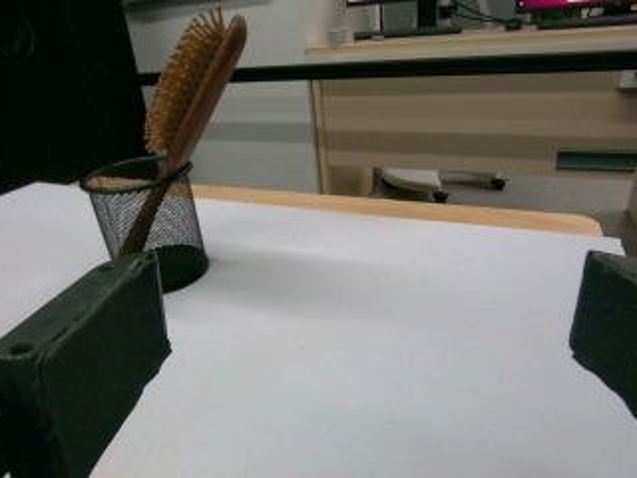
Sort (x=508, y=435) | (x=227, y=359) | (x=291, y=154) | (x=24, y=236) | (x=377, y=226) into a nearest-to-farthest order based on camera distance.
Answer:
(x=508, y=435) → (x=227, y=359) → (x=377, y=226) → (x=24, y=236) → (x=291, y=154)

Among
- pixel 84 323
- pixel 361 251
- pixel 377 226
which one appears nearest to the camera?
pixel 84 323

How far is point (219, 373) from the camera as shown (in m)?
0.279

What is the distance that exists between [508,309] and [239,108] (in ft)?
4.923

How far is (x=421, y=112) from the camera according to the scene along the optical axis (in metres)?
1.422

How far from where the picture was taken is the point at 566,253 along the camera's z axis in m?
0.366

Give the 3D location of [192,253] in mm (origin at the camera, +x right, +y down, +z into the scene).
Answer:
(-110, 13, 379)

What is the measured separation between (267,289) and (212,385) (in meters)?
0.109

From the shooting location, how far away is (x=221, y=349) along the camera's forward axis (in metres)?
0.300

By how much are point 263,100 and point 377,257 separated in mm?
1323

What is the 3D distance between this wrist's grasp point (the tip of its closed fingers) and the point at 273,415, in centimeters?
16.6

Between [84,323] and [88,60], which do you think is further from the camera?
[88,60]

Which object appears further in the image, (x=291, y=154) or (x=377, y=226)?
(x=291, y=154)

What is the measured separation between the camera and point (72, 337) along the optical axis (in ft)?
0.213

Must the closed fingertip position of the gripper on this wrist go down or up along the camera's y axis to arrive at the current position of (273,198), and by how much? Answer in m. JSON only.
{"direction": "up", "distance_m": 0.064}

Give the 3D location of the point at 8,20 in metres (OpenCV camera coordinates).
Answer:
(-0.951, -0.671, 1.341)

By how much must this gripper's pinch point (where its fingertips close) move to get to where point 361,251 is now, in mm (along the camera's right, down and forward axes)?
(29, 6, 296)

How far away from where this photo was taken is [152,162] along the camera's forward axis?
398 millimetres

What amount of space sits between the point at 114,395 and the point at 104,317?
0.014 metres

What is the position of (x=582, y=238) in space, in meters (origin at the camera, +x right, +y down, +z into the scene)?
(0.242, -0.001, 0.389)

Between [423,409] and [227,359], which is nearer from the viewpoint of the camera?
[423,409]

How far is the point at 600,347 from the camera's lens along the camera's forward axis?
0.274 feet

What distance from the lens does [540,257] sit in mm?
364

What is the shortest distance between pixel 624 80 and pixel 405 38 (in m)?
0.683

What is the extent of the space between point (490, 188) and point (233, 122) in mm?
1266

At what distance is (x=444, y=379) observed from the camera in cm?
25.5

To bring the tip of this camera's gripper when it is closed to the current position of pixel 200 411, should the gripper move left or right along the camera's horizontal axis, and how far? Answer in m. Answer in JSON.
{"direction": "left", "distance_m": 0.080}
